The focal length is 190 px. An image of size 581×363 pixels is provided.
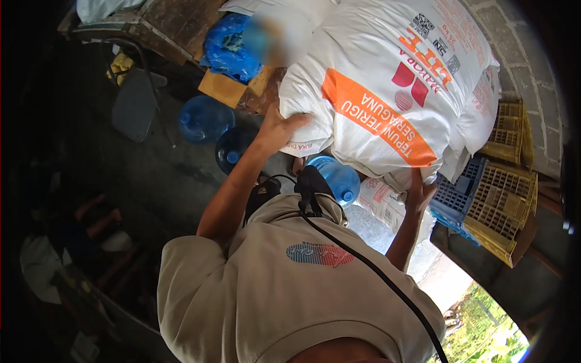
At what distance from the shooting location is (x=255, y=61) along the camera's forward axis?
63.7cm

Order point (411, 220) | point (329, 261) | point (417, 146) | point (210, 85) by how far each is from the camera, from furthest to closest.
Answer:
point (210, 85) → point (411, 220) → point (417, 146) → point (329, 261)

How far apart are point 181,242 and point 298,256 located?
189mm

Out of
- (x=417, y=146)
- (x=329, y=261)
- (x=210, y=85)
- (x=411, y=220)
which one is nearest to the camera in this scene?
(x=329, y=261)

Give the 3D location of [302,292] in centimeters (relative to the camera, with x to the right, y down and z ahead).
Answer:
(1.0, 10.4, 16.1)

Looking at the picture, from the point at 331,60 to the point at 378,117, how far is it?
12.0 centimetres

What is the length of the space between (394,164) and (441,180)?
0.933 meters

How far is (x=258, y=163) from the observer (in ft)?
1.006

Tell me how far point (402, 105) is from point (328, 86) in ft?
0.435

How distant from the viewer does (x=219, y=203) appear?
0.310 metres

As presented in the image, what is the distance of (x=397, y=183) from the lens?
13.99 inches

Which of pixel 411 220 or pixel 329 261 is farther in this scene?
pixel 411 220

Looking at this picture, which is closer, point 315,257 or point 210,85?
point 315,257

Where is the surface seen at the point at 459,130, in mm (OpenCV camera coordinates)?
(650, -213, 474)

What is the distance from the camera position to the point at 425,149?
0.960ft

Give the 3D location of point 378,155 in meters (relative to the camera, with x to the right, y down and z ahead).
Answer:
(0.169, -0.060, 0.331)

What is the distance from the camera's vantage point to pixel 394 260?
0.354m

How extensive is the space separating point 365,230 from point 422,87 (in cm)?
139.9

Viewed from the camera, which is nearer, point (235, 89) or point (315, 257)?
point (315, 257)

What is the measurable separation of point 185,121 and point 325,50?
0.687 m

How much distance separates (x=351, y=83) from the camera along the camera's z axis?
0.787 ft

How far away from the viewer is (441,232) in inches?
54.43

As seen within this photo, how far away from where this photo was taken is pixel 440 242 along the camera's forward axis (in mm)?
1337
